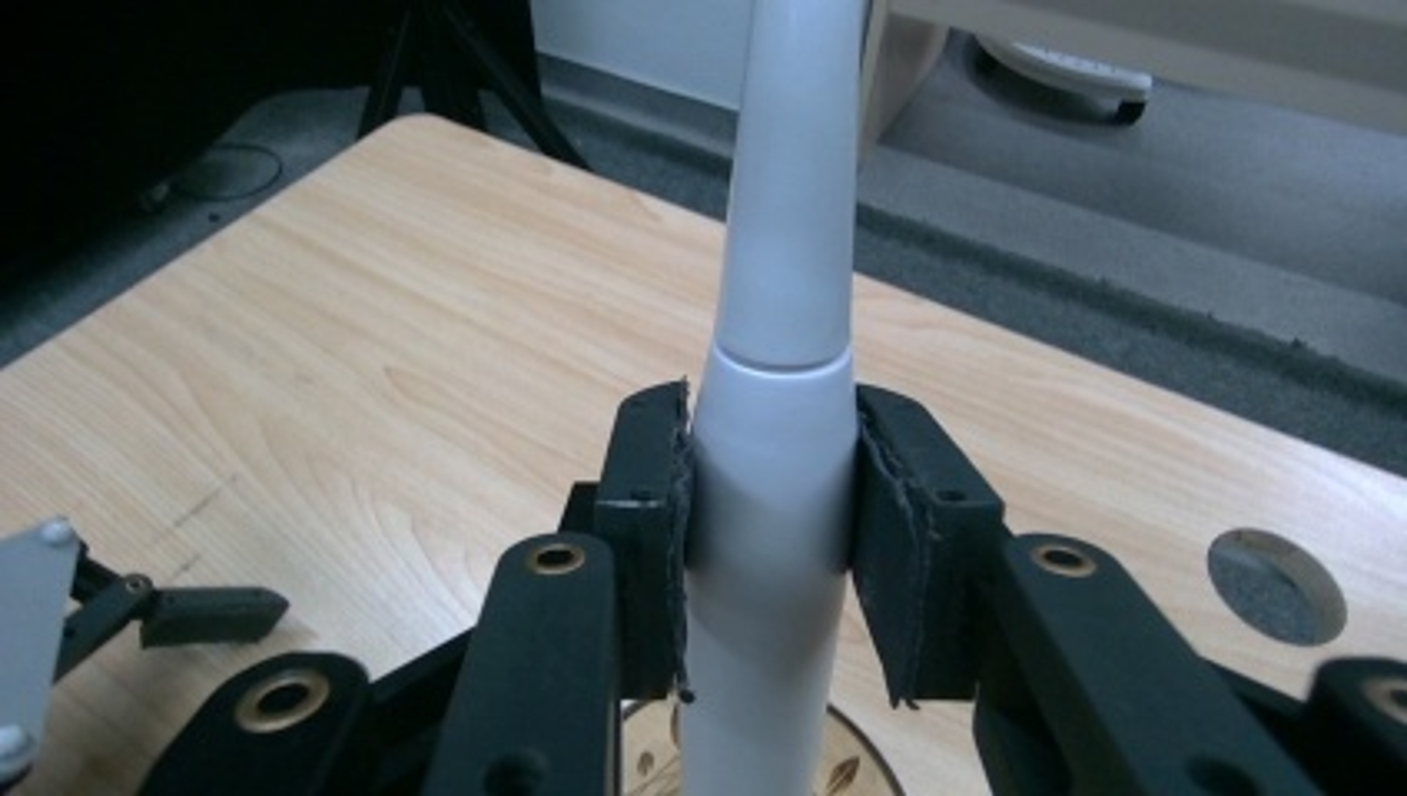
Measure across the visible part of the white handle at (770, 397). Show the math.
Physical size ≈ 1.9 cm
Edge pixels: (699, 395), (855, 400)
Size in the image = √((855 − 699)² + (400 − 395)²) = 156 px
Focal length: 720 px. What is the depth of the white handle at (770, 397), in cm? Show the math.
Depth = focal length × physical size ÷ size in the image = 720 × 1.9 ÷ 156 = 8.8 cm
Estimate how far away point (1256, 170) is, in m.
1.474
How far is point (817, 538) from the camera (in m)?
0.090
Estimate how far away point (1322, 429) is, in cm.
108.1
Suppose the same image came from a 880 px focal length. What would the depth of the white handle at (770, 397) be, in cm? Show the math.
Depth = focal length × physical size ÷ size in the image = 880 × 1.9 ÷ 156 = 10.7 cm
